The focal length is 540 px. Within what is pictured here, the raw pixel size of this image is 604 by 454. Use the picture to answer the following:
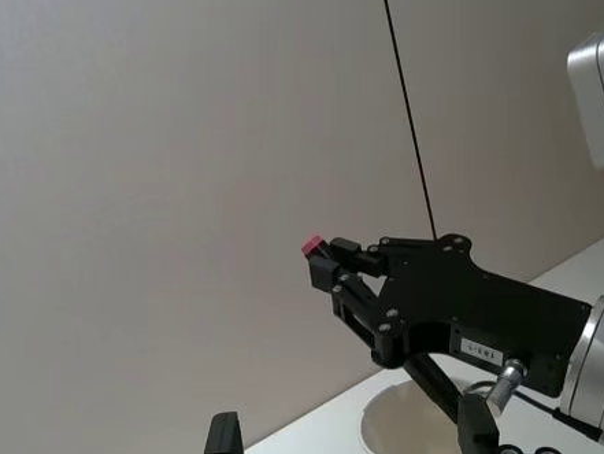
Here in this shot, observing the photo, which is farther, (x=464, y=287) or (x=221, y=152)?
(x=221, y=152)

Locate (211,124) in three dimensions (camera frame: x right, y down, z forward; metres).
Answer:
(-0.076, -0.087, 0.464)

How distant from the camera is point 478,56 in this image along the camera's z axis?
0.57 m

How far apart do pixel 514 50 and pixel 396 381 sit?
383 mm

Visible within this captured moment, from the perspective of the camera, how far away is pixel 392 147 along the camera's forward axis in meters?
0.55

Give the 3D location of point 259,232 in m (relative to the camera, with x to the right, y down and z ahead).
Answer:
(-0.039, 0.005, 0.501)

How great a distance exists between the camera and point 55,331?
43.9cm

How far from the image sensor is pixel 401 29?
1.725 feet

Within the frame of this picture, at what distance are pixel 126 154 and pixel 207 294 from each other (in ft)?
0.46

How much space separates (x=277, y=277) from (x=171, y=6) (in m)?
0.25

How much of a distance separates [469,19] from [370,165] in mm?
186

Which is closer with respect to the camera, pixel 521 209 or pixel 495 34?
pixel 495 34

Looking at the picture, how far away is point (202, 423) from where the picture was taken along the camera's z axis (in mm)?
509

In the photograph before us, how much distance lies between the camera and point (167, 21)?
43.4cm

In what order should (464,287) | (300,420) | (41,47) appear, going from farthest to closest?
(300,420)
(41,47)
(464,287)

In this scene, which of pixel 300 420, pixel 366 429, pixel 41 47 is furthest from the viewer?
pixel 300 420

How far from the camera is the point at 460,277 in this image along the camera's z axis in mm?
257

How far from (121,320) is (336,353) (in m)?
0.22

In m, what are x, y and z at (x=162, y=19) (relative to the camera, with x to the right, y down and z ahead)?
(-0.110, -0.162, 0.432)

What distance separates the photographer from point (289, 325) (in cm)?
53.2

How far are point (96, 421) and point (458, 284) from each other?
14.04 inches

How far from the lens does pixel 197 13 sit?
44.3cm

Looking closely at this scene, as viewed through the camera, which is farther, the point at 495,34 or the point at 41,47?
the point at 495,34
